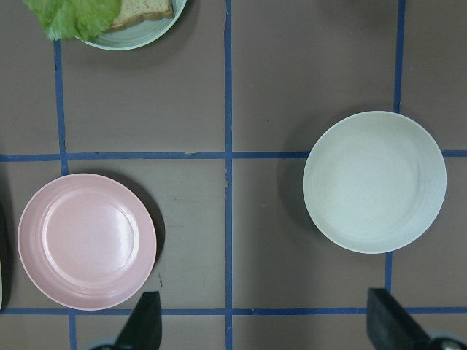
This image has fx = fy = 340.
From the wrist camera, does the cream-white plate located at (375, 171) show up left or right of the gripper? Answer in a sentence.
To grasp the cream-white plate located at (375, 171), the jaws have to slide right.
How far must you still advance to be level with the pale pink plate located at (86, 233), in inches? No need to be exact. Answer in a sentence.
For the fingertips to be even with the pale pink plate located at (86, 233), the arm must advance 13 inches.
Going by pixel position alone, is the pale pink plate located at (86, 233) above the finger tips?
Yes.
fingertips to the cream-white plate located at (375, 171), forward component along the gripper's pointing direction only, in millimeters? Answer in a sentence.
Depth-wise, along the approach, the cream-white plate located at (375, 171) lies in front of the fingers by 340 millimeters.
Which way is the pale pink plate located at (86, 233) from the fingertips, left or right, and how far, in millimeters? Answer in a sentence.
Lining my fingers up with the pale pink plate located at (86, 233) takes a sideways move of 239 millimeters left.
